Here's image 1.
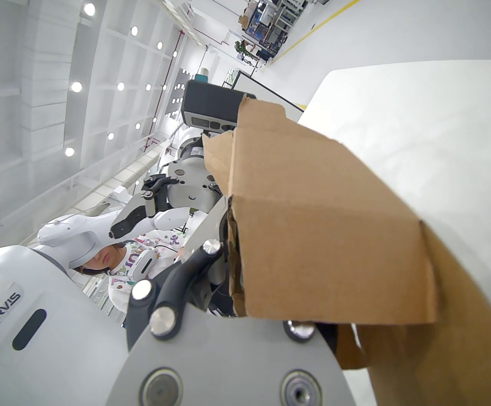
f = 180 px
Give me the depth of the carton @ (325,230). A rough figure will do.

Approximately 6 centimetres.

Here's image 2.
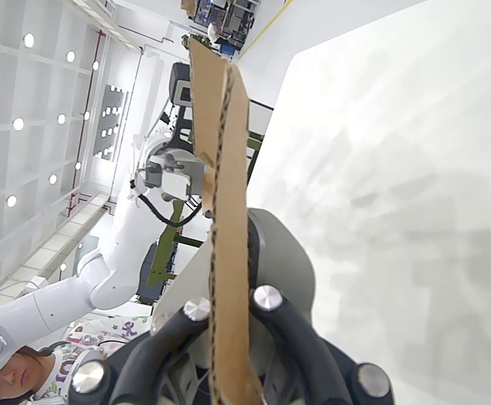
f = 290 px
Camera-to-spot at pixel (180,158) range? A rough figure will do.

Approximately 32 centimetres.

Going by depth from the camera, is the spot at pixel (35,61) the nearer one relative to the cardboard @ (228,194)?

Nope.

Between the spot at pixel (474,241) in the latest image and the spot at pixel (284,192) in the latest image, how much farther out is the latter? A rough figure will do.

Approximately 32 centimetres.

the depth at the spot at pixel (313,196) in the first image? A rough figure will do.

Approximately 7 centimetres.

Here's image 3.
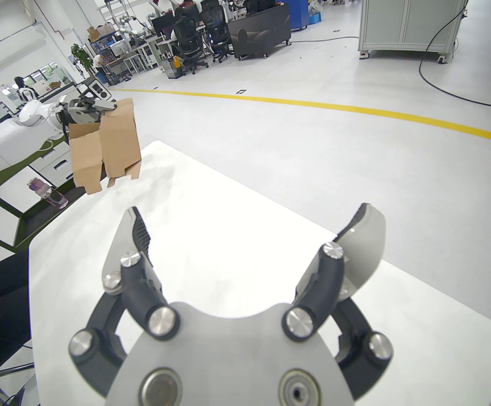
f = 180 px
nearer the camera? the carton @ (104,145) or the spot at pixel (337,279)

The spot at pixel (337,279).

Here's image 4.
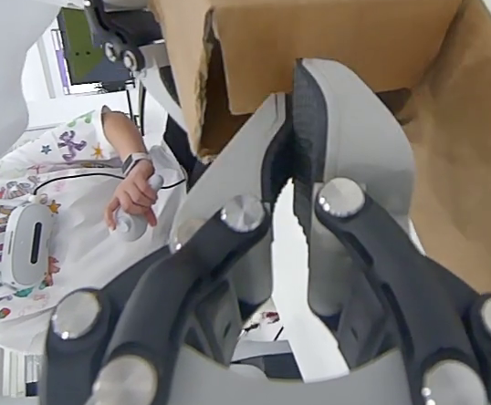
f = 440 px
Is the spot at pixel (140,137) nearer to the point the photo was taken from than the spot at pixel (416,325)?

Nope.

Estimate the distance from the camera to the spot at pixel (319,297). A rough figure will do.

Approximately 10 centimetres.

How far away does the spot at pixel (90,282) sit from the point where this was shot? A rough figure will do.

Approximately 93 centimetres.

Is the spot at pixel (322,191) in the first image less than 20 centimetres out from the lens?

Yep.

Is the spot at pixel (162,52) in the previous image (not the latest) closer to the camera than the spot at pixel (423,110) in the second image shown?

Nope.

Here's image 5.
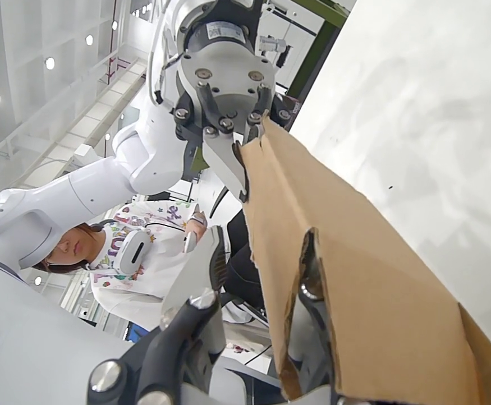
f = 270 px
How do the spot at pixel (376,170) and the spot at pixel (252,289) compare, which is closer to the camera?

The spot at pixel (376,170).

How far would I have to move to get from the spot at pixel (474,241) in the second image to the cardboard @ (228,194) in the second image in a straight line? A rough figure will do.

Approximately 17 centimetres.

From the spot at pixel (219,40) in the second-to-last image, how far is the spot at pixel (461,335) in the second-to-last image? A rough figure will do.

Approximately 8 centimetres.

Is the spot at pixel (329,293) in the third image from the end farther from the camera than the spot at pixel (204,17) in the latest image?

Nope.

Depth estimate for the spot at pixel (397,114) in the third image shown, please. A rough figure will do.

Approximately 141 centimetres.

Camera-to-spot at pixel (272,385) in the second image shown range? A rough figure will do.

Approximately 8 centimetres.

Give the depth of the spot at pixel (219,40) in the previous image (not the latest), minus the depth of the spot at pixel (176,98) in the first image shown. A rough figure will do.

-559 centimetres.

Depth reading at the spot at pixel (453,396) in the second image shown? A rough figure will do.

Approximately 15 centimetres.

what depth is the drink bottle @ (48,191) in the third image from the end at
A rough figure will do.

Approximately 81 centimetres.

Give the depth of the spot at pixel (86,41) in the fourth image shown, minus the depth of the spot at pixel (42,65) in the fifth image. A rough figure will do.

-359 centimetres.

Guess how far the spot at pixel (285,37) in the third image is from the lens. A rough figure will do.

Approximately 299 centimetres.

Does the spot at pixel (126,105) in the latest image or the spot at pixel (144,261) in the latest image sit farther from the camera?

The spot at pixel (126,105) in the latest image.

